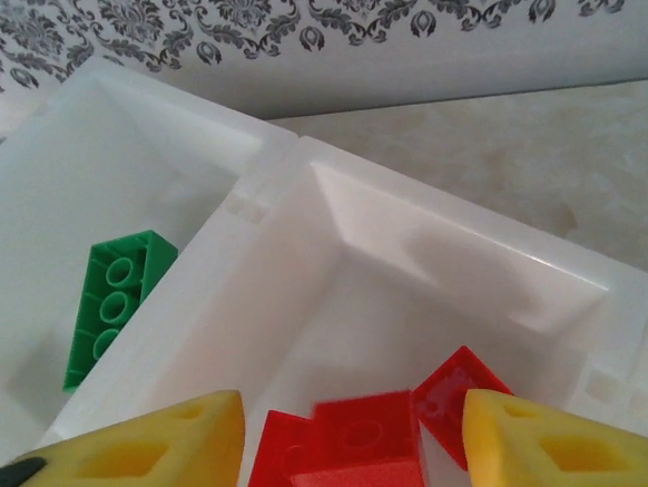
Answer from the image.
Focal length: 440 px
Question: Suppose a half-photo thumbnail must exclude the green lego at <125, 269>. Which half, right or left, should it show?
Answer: right

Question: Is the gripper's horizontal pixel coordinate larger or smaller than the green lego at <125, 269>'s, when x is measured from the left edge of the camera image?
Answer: larger

